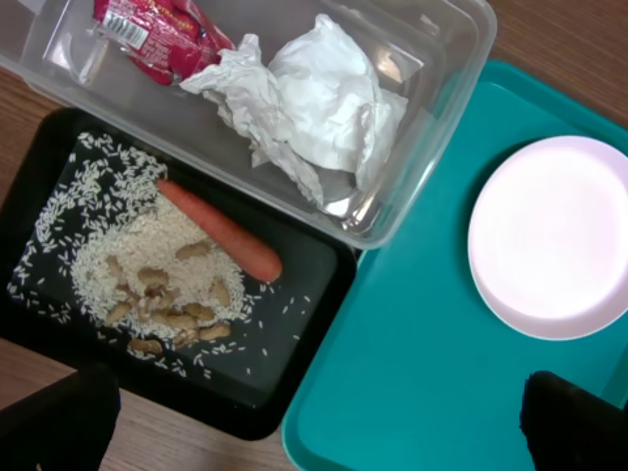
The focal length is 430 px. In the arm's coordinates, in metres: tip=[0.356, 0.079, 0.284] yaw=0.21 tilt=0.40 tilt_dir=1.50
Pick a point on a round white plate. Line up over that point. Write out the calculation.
Round white plate: pixel (565, 224)
Going straight down, the gripper lands at: (283, 251)
Gap right in the image ≈ 0.266 m
Gap up in the image ≈ 0.025 m
Image right, in the arm's axes = (cos(yaw), sin(yaw)) = (cos(0.21), sin(0.21)) = (0.978, 0.208)
Image up, in the arm's axes = (-sin(yaw), cos(yaw)) = (-0.208, 0.978)
Move = gap right * image right + gap up * image up = 0.266 * (0.978, 0.208) + 0.025 * (-0.208, 0.978) = (0.255, 0.080) m
New position = tip + move = (0.356, 0.079) + (0.255, 0.080) = (0.611, 0.159) m
Length of the move = sqrt(0.255^2 + 0.080^2) = 0.267 m
Lined up before moving (within 0.02 m)? 0.267 >= 0.02, so no
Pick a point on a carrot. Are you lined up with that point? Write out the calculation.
Carrot: pixel (251, 254)
Going straight down, the gripper lands at: (283, 251)
Gap right in the image ≈ -0.027 m
Gap up in the image ≈ 0.000 m
Image right, in the arm's axes = (cos(yaw), sin(yaw)) = (cos(0.21), sin(0.21)) = (0.978, 0.208)
Image up, in the arm's axes = (-sin(yaw), cos(yaw)) = (-0.208, 0.978)
Move = gap right * image right + gap up * image up = -0.027 * (0.978, 0.208) + 0.000 * (-0.208, 0.978) = (-0.026, -0.006) m
New position = tip + move = (0.356, 0.079) + (-0.026, -0.006) = (0.330, 0.073) m
Length of the move = sqrt((-0.026)^2 + (-0.006)^2) = 0.027 m
Lined up (within 0.02 m)? 0.027 >= 0.02, so no
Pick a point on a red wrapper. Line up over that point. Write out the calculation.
Red wrapper: pixel (170, 38)
Going straight down, the gripper lands at: (283, 251)
Gap right in the image ≈ -0.091 m
Gap up in the image ≈ 0.174 m
Image right, in the arm's axes = (cos(yaw), sin(yaw)) = (cos(0.21), sin(0.21)) = (0.978, 0.208)
Image up, in the arm's axes = (-sin(yaw), cos(yaw)) = (-0.208, 0.978)
Move = gap right * image right + gap up * image up = -0.091 * (0.978, 0.208) + 0.174 * (-0.208, 0.978) = (-0.125, 0.151) m
New position = tip + move = (0.356, 0.079) + (-0.125, 0.151) = (0.231, 0.230) m
Length of the move = sqrt((-0.125)^2 + 0.151^2) = 0.196 m
Lined up before moving (within 0.02 m)? 0.196 >= 0.02, so no
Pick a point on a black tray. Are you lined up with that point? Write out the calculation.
Black tray: pixel (237, 403)
Going straight down, the gripper lands at: (283, 251)
Gap right in the image ≈ -0.041 m
Gap up in the image ≈ -0.140 m
Image right, in the arm's axes = (cos(yaw), sin(yaw)) = (cos(0.21), sin(0.21)) = (0.978, 0.208)
Image up, in the arm's axes = (-sin(yaw), cos(yaw)) = (-0.208, 0.978)
Move = gap right * image right + gap up * image up = -0.041 * (0.978, 0.208) + (-0.140) * (-0.208, 0.978) = (-0.011, -0.145) m
New position = tip + move = (0.356, 0.079) + (-0.011, -0.145) = (0.345, -0.066) m
Length of the move = sqrt((-0.011)^2 + (-0.145)^2) = 0.145 m
Lined up (within 0.02 m)? 0.145 >= 0.02, so no
